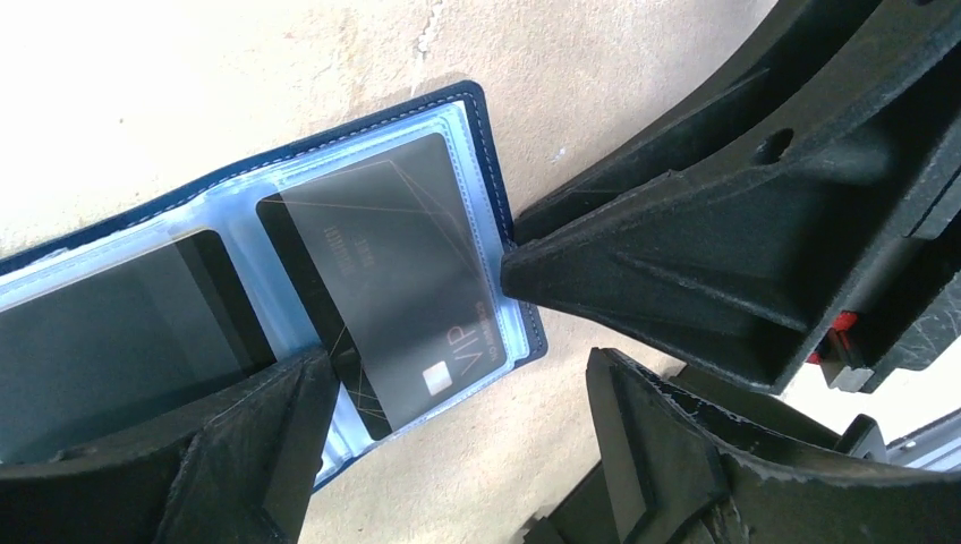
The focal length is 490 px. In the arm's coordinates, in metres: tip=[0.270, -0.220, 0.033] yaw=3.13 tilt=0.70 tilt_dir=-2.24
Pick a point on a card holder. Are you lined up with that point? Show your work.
Card holder: pixel (415, 248)
Where the gripper would land if lowered vertically: (445, 338)
Error right in the image ≈ -0.009 m
Error up in the image ≈ 0.031 m
Image right, in the arm's axes = (cos(yaw), sin(yaw)) = (cos(3.13), sin(3.13)) = (-1.000, 0.012)
Image up, in the arm's axes = (-sin(yaw), cos(yaw)) = (-0.012, -1.000)
Move = error right * image right + error up * image up = -0.009 * (-1.000, 0.012) + 0.031 * (-0.012, -1.000) = (0.009, -0.031) m
Target = tip + move = (0.270, -0.220) + (0.009, -0.031) = (0.279, -0.251) m
Length of the move = sqrt(0.009^2 + (-0.031)^2) = 0.032 m
Lined up (within 0.02 m)? 0.032 >= 0.02, so no
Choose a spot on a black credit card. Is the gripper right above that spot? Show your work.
Black credit card: pixel (368, 227)
Where the gripper would land if lowered vertically: (445, 338)
Error right in the image ≈ -0.022 m
Error up in the image ≈ 0.039 m
Image right, in the arm's axes = (cos(yaw), sin(yaw)) = (cos(3.13), sin(3.13)) = (-1.000, 0.012)
Image up, in the arm's axes = (-sin(yaw), cos(yaw)) = (-0.012, -1.000)
Move = error right * image right + error up * image up = -0.022 * (-1.000, 0.012) + 0.039 * (-0.012, -1.000) = (0.022, -0.039) m
Target = tip + move = (0.270, -0.220) + (0.022, -0.039) = (0.292, -0.259) m
Length of the move = sqrt(0.022^2 + (-0.039)^2) = 0.045 m
Lined up (within 0.02 m)? 0.045 >= 0.02, so no
